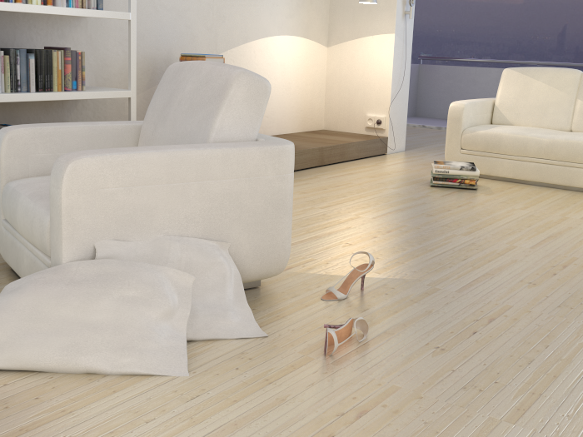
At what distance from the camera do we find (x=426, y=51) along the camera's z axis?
12.9 metres

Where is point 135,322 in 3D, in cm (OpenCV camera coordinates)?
(-45, 30, 217)

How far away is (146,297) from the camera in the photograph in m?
2.22

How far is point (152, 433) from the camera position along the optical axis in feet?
5.91

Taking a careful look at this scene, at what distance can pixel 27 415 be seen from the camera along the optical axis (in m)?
1.86

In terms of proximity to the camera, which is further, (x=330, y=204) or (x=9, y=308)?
(x=330, y=204)

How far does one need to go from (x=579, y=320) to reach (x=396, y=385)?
0.94 meters

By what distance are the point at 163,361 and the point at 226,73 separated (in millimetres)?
1123

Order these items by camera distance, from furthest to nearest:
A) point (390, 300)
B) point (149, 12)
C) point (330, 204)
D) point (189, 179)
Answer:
point (149, 12) → point (330, 204) → point (390, 300) → point (189, 179)

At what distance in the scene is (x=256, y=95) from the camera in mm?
2729

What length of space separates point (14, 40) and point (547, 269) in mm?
3208

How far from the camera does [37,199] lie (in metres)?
2.56

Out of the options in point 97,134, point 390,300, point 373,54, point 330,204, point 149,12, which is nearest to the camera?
point 390,300

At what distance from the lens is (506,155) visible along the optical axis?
18.1 feet

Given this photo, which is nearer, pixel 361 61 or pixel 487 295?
pixel 487 295

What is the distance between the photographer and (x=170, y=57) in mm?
5328

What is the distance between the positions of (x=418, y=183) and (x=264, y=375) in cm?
342

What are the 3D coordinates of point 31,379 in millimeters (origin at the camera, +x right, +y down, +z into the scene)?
(-714, 443, 2049)

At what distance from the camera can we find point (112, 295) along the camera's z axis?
7.18 ft

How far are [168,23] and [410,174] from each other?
2140mm

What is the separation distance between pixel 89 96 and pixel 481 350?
2.82 meters

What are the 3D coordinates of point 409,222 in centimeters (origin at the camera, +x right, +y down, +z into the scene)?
(65, 2, 410)

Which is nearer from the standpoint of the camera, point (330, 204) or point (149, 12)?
point (330, 204)
